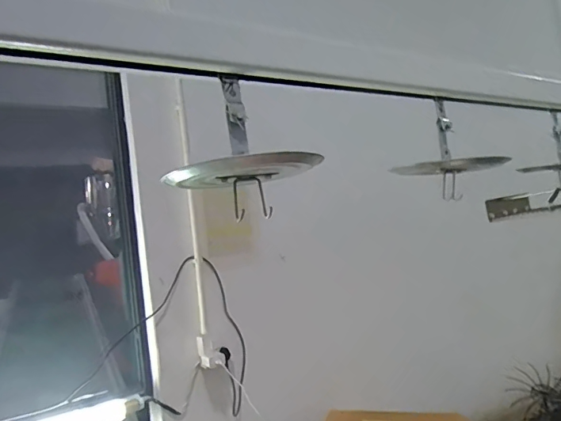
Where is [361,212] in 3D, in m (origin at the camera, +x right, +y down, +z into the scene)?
(0.238, 0.006, 1.308)

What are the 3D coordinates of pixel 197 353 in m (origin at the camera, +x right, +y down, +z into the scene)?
(-0.221, 0.381, 1.190)

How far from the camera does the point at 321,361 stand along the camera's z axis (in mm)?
1354

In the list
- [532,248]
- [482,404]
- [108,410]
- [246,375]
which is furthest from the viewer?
[482,404]

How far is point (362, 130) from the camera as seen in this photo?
118.7 centimetres

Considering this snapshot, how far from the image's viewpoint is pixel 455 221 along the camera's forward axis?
4.401ft

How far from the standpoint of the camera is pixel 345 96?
1101 mm

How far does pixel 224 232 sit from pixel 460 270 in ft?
2.45

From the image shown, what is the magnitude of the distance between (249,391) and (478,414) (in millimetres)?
913

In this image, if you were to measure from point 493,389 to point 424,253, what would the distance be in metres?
0.66

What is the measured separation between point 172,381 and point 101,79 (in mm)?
838

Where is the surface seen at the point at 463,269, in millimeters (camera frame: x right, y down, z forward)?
(570, 184, 1392)

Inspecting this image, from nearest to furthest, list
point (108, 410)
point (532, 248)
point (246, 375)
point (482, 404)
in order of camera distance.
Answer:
1. point (108, 410)
2. point (246, 375)
3. point (532, 248)
4. point (482, 404)

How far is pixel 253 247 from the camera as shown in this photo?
1.26m

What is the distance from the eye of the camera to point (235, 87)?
61.5cm

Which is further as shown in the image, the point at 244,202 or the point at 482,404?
the point at 482,404

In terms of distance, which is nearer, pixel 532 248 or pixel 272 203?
pixel 272 203

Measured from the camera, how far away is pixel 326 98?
1.08 m

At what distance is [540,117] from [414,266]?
54.3 centimetres

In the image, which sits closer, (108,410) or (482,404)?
(108,410)

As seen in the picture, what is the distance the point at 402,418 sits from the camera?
1.20 metres

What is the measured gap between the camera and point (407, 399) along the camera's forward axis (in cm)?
144.8

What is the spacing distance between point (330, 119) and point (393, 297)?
61.7 cm
